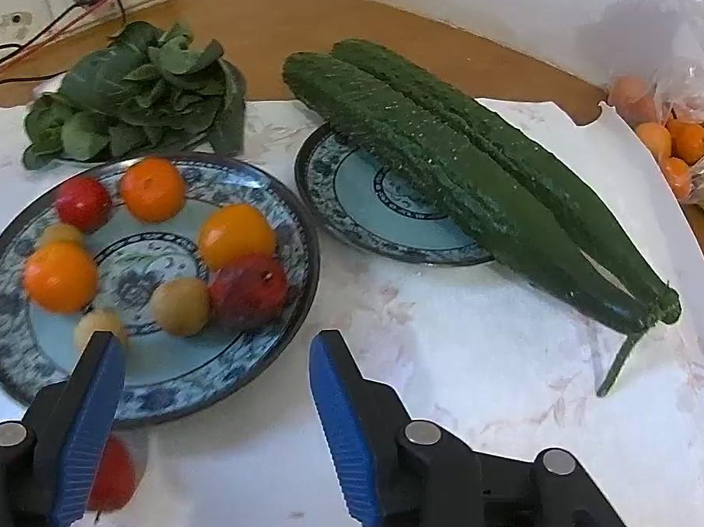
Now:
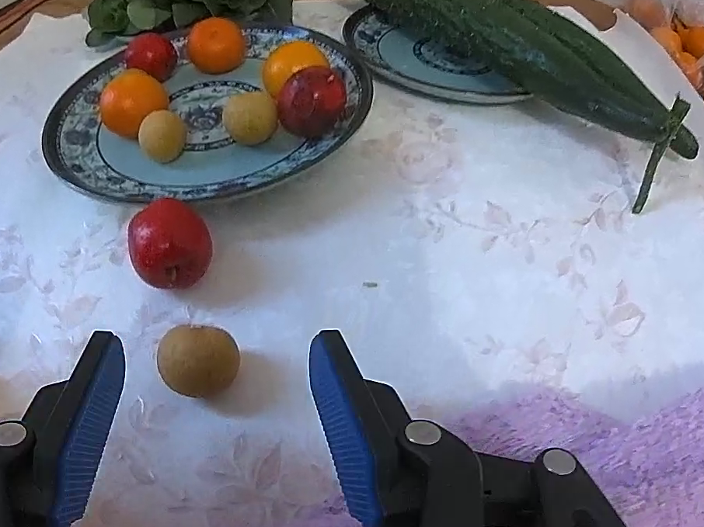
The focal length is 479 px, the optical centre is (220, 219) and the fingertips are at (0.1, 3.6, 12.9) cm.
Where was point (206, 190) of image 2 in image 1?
[132, 398]
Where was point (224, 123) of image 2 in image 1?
[155, 309]
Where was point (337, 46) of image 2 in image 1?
[286, 195]
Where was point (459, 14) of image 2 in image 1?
[426, 163]
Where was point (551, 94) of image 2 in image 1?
[522, 268]
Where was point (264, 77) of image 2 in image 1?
[201, 245]
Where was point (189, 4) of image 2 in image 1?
[128, 128]
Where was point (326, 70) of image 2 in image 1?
[266, 258]
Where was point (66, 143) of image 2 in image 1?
out of view
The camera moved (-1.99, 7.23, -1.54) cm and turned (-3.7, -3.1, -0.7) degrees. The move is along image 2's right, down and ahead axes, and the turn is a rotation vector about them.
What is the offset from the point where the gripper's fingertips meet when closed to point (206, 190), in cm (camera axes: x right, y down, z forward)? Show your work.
Same point in image 1: (132, 398)
Lens distortion: small
Corrected for the turn = (132, 398) rotated by (3.7, 3.1, 0.7) degrees = (158, 361)
Disparity in y = 361 - 190 = 171 px
Pixels from centre = 361 - 219 = 142 px
Depth = (focal length * move down - pixels from centre * move ahead) / disparity = (479 * 7.23 - 142 * (-1.54)) / 171 = (3463.17 - (-218.68)) / 171 = 3681.85 / 171 = 21.5 cm
Right of the camera = (x - centre x) * depth / focal length = (206 - 220) * 21.5 / 479 = -0.6 cm
Down from the camera = (y - centre y) * depth / focal length = (190 - 219) * 21.5 / 479 = -1.3 cm
Offset = (right, down, depth) - fingertips = (-0.6, -1.3, 21.5) - (0.1, 3.6, 12.9) = (-0.7, -4.9, 8.6) cm
Is that point where the fingertips would close? no
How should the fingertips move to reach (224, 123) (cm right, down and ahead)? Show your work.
Same point in image 1: (155, 309)
Lens distortion: small
Corrected for the turn = (155, 309) rotated by (3.7, 3.1, 0.7) degrees = (181, 276)
Disparity in y = 276 - 123 = 153 px
Pixels from centre = 276 - 219 = 57 px
Depth = (focal length * move down - pixels from centre * move ahead) / disparity = (479 * 7.23 - 57 * (-1.54)) / 153 = (3463.17 - (-87.78)) / 153 = 3550.95 / 153 = 23.2 cm
Right of the camera ~ 0.2 cm
Down from the camera ~ -4.8 cm
Offset = (right, down, depth) - fingertips = (0.2, -4.8, 23.2) - (0.1, 3.6, 12.9) = (0.1, -8.4, 10.3) cm
Is that point where the fingertips would close? no
